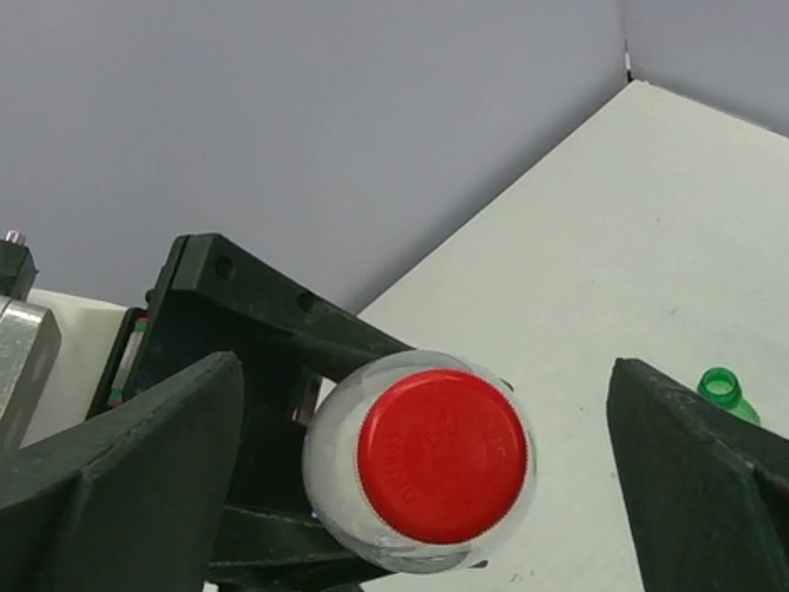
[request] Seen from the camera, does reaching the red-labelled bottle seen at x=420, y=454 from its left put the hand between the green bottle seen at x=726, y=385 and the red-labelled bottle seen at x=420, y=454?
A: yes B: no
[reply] B
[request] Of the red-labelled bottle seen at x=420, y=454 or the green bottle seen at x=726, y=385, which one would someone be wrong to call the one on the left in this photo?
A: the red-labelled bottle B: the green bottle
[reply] B
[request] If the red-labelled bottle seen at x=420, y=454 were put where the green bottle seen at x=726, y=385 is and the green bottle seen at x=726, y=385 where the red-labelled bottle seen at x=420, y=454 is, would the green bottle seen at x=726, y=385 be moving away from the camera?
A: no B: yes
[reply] A
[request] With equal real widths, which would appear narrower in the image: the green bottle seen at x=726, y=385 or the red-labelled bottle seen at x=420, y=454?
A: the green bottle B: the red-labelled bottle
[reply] A
